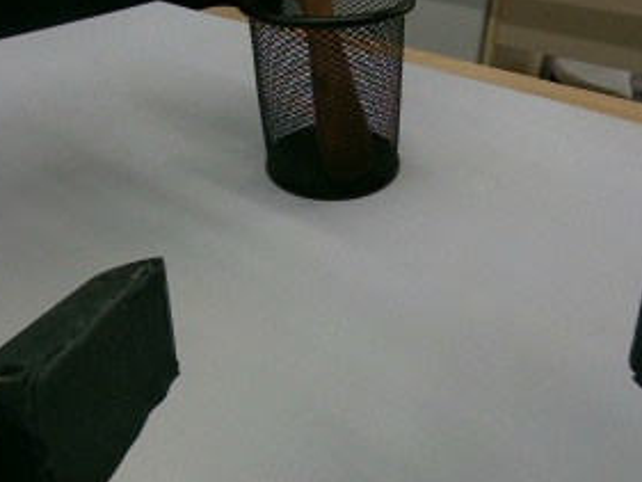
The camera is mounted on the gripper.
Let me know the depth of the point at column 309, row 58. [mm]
239 millimetres

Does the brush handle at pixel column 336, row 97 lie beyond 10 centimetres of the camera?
yes

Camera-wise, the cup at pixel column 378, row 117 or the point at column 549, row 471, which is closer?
the point at column 549, row 471

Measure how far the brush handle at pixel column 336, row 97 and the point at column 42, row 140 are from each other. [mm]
219 millimetres

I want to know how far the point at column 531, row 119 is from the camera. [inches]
14.1 inches

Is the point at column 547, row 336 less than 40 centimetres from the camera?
yes

